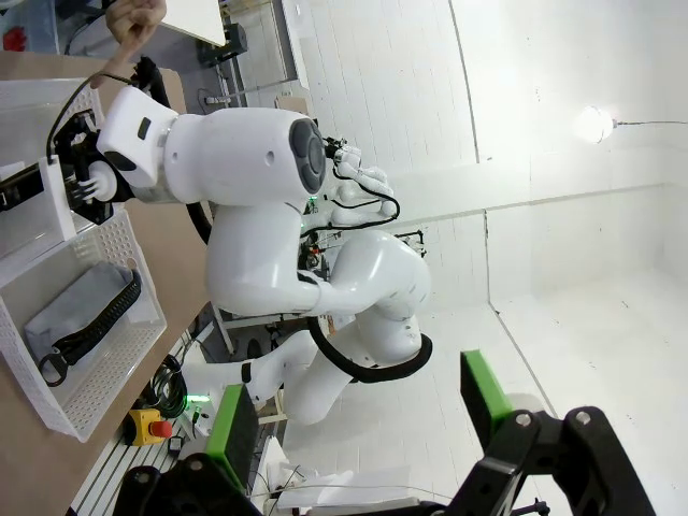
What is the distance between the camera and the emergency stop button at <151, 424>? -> The emergency stop button at <151, 424> has a depth from the camera of 698 mm.
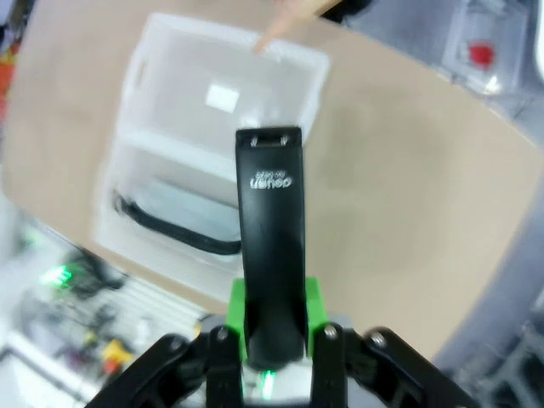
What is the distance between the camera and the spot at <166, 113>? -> The spot at <166, 113> has a depth from the camera of 503 mm.
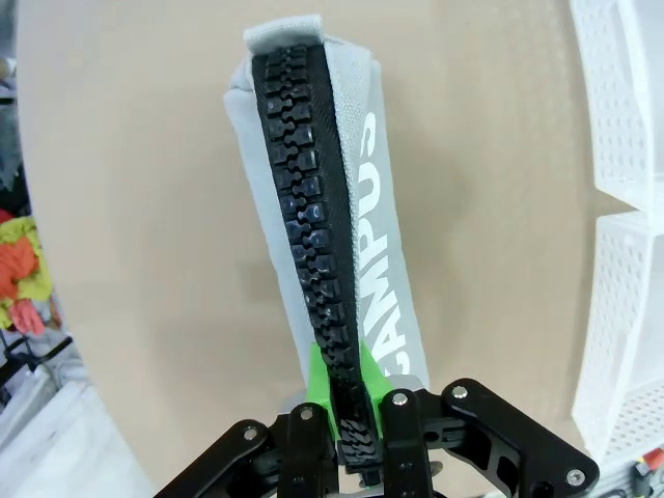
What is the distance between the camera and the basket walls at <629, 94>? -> The basket walls at <629, 94> has a depth from the camera of 151 mm.
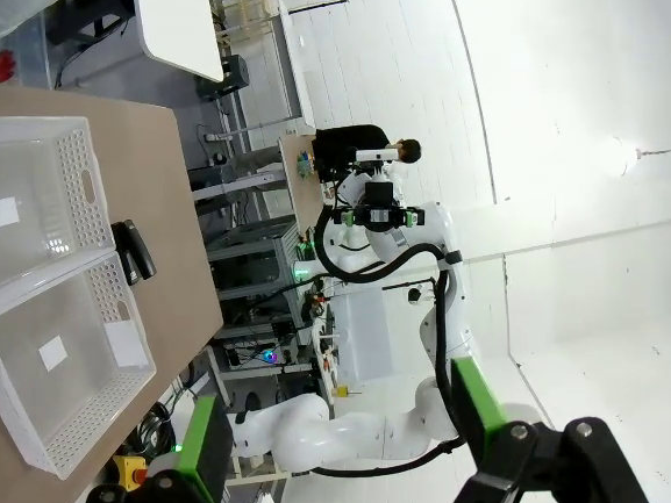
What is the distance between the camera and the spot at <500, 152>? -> The spot at <500, 152> has a depth from the camera of 3693 mm.
